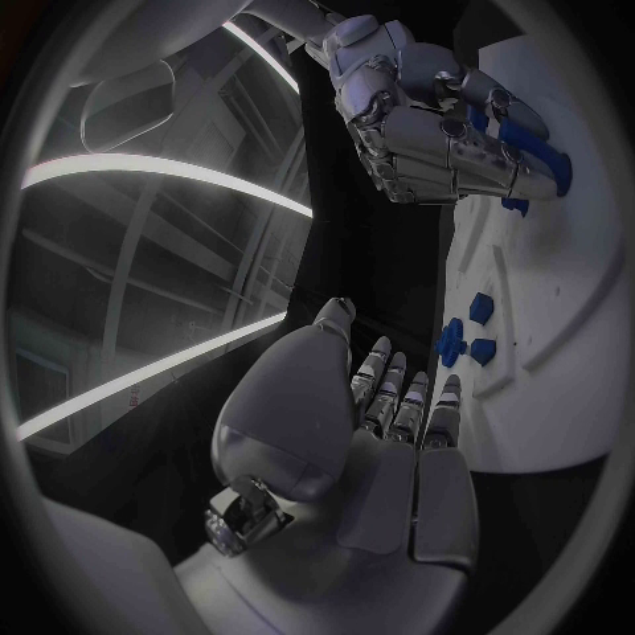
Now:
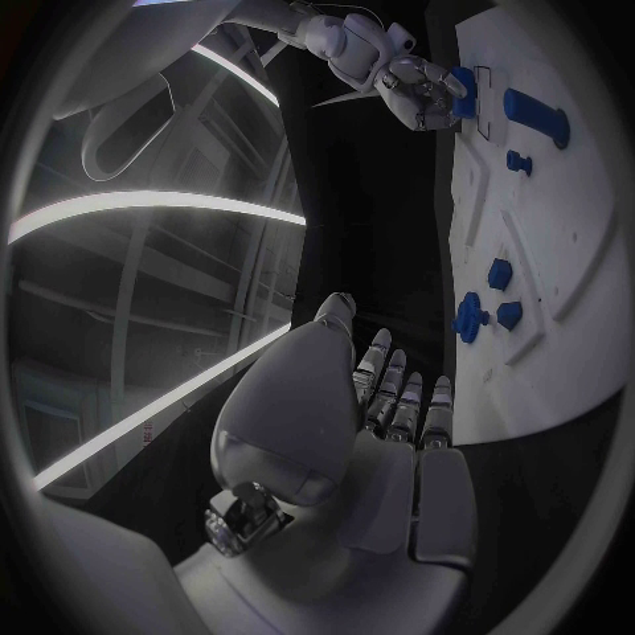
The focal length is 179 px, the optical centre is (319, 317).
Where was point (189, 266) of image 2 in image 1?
[193, 239]
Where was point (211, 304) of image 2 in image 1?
[210, 280]
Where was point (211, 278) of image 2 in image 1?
[212, 254]
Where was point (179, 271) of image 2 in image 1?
[182, 242]
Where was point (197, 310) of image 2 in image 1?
[196, 283]
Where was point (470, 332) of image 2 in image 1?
[449, 357]
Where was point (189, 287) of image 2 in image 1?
[190, 260]
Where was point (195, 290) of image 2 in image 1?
[195, 263]
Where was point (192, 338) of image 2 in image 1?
[188, 310]
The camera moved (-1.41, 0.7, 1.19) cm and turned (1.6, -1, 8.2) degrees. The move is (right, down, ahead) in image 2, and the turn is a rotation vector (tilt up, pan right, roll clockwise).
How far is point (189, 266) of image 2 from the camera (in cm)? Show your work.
Same point in image 1: (193, 239)
Lens distortion: too large to triangulate
Estimated depth ~ 171.1 cm
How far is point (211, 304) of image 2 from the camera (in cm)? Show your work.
Same point in image 1: (210, 280)
Lens distortion: too large to triangulate
Estimated depth ~ 200.7 cm
